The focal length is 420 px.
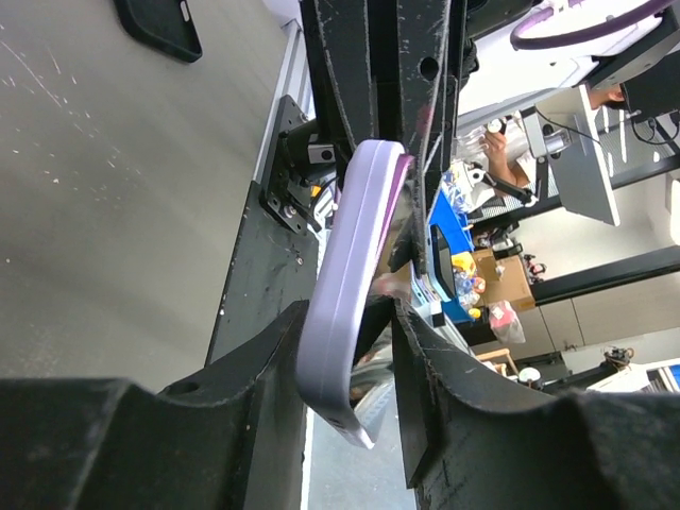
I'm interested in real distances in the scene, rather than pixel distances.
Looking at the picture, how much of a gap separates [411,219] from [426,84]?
54 mm

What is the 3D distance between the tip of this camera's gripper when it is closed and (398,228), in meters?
0.04

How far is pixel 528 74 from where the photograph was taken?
371mm

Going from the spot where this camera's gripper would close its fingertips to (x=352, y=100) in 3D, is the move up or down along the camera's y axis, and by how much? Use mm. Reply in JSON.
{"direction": "up", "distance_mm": 80}

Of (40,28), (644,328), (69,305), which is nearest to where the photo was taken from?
(69,305)

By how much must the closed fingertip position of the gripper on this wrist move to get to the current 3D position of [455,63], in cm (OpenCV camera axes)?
(5.2, -11.1, 4.8)

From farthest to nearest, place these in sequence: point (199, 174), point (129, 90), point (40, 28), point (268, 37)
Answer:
point (268, 37)
point (199, 174)
point (129, 90)
point (40, 28)

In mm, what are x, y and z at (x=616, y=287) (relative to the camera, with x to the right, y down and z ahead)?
(2964, 345, 4490)

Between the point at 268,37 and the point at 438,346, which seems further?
the point at 268,37

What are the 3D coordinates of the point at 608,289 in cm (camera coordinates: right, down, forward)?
(288.6, 37.0, 451.5)

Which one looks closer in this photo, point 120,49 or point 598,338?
point 120,49

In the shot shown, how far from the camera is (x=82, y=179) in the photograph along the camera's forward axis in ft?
0.80

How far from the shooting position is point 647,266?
4406 millimetres

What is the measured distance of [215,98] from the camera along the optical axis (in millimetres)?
392

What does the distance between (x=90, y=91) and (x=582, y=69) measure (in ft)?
1.35

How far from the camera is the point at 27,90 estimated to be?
0.23 m

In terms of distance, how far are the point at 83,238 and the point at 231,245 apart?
12.7 cm

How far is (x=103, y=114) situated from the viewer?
271 mm

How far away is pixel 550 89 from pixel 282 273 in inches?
13.07

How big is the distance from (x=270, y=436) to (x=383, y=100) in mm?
136

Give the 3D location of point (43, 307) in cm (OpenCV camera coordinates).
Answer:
(-14.9, 2.5, 20.2)

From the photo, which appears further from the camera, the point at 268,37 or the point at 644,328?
the point at 644,328

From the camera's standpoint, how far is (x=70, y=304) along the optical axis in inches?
8.44

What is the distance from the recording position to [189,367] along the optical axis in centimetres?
27.1

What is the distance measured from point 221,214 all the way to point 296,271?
0.341ft

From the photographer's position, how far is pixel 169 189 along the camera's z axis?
11.96 inches

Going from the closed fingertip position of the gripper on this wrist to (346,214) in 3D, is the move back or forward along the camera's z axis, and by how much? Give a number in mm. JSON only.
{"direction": "back", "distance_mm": 47}
